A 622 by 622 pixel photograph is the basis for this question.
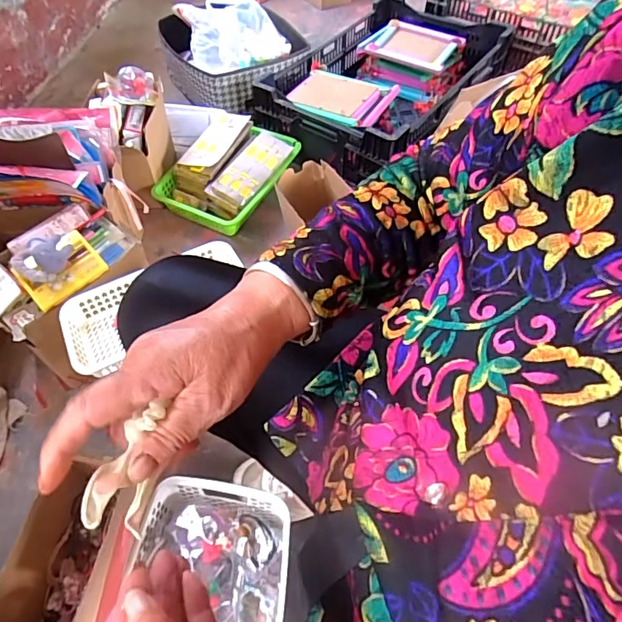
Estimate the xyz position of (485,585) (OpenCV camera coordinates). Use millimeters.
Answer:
(63, 99, 203)

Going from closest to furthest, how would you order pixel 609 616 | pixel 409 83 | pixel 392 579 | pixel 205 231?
pixel 609 616 < pixel 392 579 < pixel 205 231 < pixel 409 83

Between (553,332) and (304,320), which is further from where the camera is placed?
(304,320)

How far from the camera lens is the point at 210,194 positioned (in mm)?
1025

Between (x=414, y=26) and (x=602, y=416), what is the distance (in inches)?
55.45

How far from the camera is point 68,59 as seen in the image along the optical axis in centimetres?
157.5

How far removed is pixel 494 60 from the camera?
1.197 m

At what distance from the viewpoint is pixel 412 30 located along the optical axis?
128.2cm

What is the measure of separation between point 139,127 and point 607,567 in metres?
1.055

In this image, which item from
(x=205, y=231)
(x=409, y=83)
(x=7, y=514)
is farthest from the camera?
(x=409, y=83)

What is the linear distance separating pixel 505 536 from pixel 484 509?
0.011m

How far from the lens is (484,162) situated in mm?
283

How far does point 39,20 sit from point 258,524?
168.8 centimetres

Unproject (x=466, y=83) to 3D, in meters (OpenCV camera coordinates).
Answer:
(0.366, -0.547, 1.084)

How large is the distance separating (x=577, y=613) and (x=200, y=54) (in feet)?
4.874

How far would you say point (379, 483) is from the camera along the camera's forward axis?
0.246 metres

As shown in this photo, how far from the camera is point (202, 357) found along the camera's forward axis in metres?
0.254

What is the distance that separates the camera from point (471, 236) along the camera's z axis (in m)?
0.248

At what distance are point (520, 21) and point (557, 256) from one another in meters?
1.318

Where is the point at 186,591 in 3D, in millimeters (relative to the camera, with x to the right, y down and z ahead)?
(-74, 158, 299)

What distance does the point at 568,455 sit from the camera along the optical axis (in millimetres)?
185

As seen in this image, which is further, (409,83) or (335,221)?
(409,83)

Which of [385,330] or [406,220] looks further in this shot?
[406,220]
